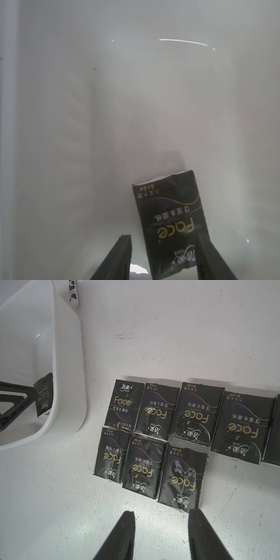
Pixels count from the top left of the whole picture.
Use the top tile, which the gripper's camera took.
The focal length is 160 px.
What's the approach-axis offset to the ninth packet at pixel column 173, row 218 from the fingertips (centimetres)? Approx. 2.4 centimetres.
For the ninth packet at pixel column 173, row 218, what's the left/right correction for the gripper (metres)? 0.018 metres right.
